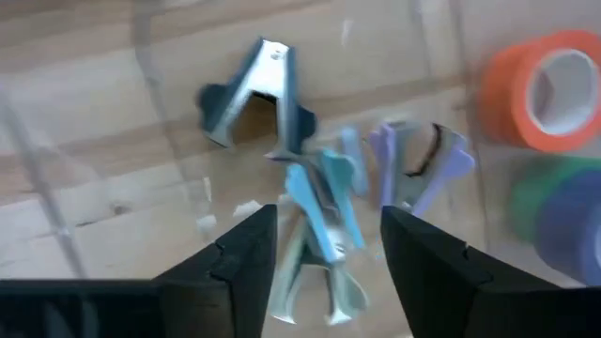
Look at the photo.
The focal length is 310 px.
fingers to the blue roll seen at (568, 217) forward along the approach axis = 3.7 centimetres
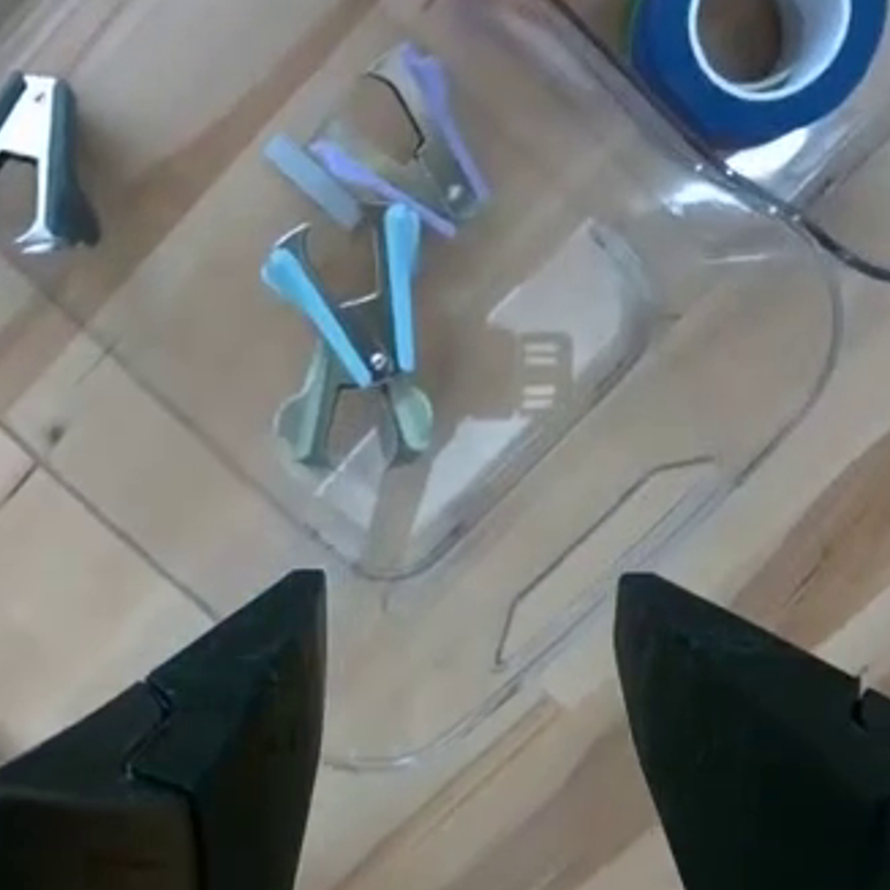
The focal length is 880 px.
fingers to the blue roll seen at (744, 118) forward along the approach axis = 16.0 centimetres
